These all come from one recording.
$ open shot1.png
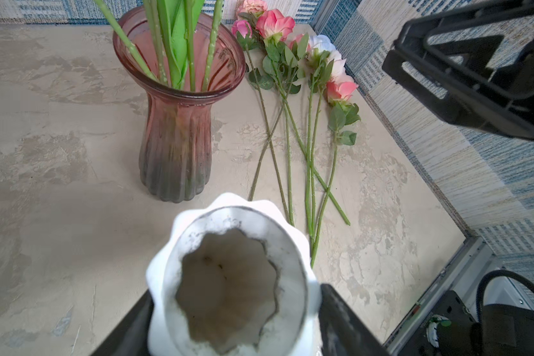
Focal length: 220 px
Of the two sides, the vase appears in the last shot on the left.
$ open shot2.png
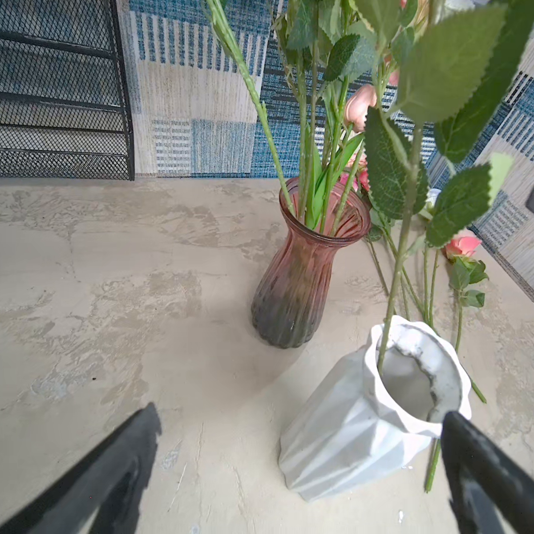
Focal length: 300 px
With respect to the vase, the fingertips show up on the left side of the frame.
